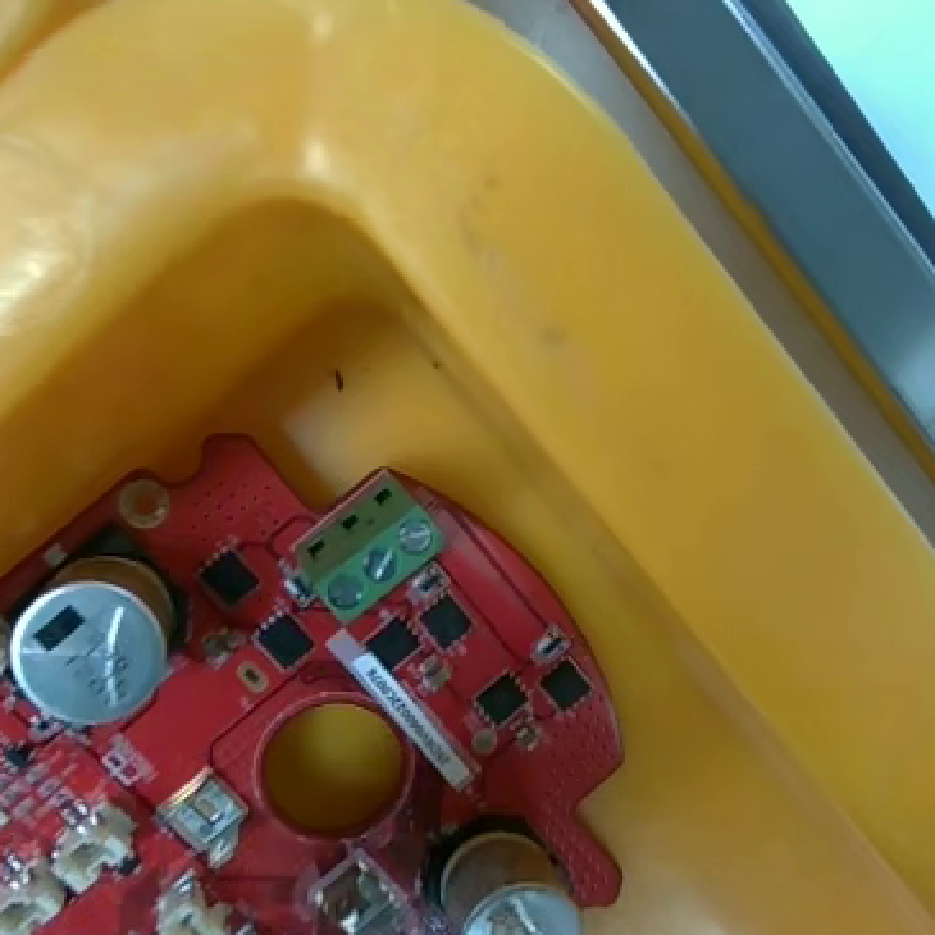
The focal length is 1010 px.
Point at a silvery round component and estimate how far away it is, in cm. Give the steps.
Location: (93, 641)
Opposite edges: (92, 559), (92, 723)
Size in the image = 723 - 559 = 164 px
Actual size ≈ 1.9 cm
Distance = focal length × actual size / size in the image = 1010 × 1.9 / 164 = 11.7 cm
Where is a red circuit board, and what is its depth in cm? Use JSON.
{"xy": [221, 698], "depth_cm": 13.0}
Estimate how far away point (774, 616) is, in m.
0.071
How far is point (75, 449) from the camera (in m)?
0.099
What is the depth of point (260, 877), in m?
0.135
